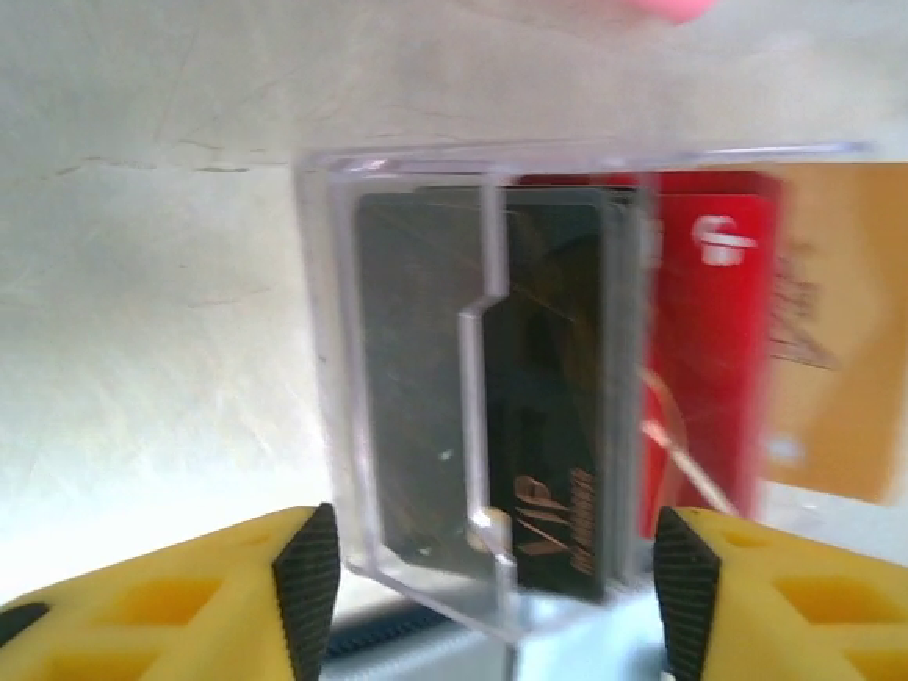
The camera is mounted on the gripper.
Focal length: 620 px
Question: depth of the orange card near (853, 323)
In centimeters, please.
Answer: About 14.9 centimetres.

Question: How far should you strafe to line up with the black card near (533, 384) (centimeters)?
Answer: Right by 0.8 centimetres.

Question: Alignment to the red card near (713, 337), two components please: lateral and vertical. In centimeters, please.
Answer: Right by 4.9 centimetres / up by 0.6 centimetres.

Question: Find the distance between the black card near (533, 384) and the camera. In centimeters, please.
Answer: About 12.6 centimetres.

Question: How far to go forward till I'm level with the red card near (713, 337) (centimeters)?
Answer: About 5.2 centimetres.

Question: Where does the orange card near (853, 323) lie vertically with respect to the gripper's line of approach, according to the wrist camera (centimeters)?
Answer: Up by 0.4 centimetres.

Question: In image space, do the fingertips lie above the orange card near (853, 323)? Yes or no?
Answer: No.

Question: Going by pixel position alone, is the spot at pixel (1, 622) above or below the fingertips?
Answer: Below.

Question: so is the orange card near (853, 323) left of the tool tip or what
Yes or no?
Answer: No.

